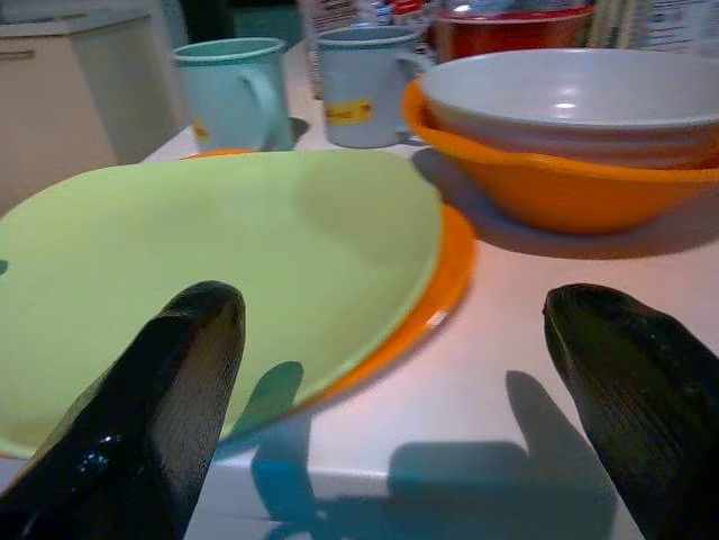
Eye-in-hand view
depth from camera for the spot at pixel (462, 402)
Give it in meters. about 0.150 meters
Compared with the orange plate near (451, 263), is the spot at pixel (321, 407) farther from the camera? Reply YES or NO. NO
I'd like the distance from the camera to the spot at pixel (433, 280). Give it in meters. about 0.176 meters
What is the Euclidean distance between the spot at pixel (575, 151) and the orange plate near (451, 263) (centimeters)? about 6.2 centimeters
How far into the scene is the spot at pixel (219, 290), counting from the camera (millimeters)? about 92 millimeters
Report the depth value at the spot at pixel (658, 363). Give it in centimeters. about 6.6 centimeters
